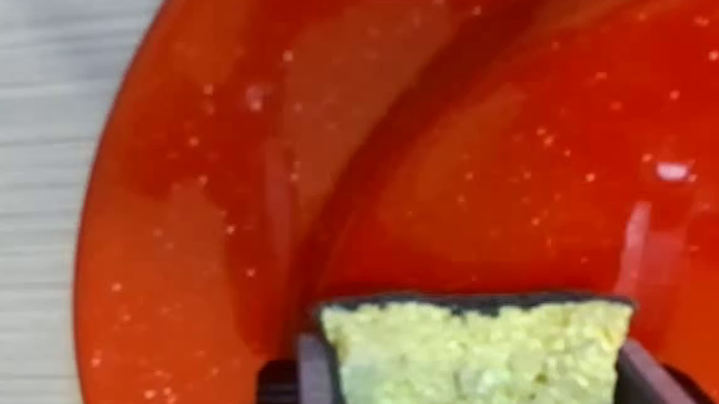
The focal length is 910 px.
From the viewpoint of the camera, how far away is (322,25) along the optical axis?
13.5 centimetres

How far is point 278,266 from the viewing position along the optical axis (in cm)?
15.7

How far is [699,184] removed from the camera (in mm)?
153

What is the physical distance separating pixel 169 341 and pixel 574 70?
8.2 centimetres

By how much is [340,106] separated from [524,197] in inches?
1.40

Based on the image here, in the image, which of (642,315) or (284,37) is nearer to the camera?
(284,37)

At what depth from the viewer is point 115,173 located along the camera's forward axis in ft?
0.472

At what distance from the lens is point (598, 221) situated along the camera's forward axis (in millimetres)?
157

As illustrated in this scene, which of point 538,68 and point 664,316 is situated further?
point 664,316

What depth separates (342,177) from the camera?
15.1 centimetres

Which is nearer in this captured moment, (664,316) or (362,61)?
(362,61)

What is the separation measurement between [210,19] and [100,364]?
67 millimetres

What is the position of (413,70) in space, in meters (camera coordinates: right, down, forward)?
(0.008, -0.020, 0.142)

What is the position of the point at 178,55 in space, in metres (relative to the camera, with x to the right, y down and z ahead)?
(-0.027, -0.021, 0.135)

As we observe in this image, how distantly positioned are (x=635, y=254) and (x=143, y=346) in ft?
0.286

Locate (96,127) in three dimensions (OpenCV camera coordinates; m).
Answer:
(-0.047, -0.013, 0.161)

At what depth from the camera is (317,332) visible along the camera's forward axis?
16.5 centimetres

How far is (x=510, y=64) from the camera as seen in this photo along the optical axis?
144mm

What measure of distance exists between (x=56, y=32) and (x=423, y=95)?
6.2 centimetres

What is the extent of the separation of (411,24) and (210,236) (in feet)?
0.156

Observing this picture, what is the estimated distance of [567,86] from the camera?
146 millimetres
